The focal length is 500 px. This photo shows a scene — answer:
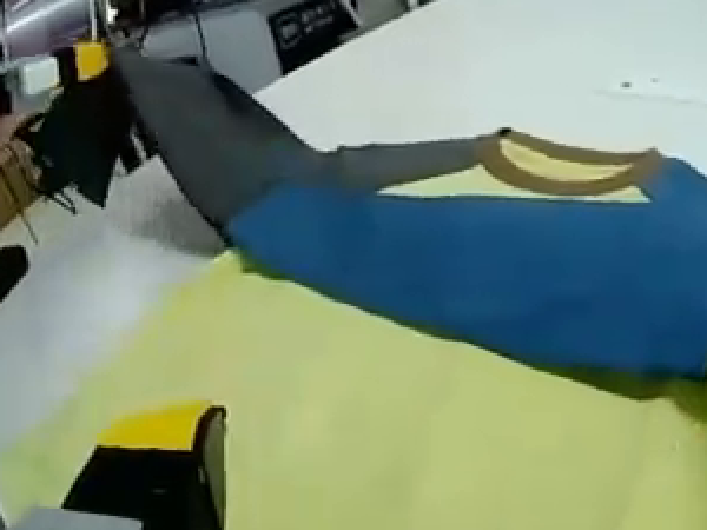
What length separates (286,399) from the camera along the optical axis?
237 mm

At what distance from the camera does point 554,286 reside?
0.771 ft

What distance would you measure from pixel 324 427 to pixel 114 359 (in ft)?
0.51

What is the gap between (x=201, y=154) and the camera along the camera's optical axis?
35.3cm

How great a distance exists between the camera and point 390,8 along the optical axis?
211.2cm

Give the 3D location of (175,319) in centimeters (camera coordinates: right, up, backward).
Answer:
(-11.5, -3.7, -30.4)

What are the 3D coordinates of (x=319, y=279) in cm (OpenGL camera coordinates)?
(-2.0, -0.9, -29.4)

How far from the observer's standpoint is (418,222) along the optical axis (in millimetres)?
312

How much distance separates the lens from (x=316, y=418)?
0.22 m

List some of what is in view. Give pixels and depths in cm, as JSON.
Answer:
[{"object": "grey sleeve", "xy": [215, 151], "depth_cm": 36.1}]

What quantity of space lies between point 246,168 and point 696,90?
0.41 meters

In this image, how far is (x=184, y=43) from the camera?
231.8 cm

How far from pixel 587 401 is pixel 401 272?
12.8 centimetres

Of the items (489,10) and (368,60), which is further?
(489,10)

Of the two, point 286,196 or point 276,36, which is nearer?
point 286,196

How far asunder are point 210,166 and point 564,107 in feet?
1.00

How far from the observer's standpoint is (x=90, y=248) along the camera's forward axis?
42.3cm

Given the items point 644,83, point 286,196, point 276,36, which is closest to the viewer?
point 286,196
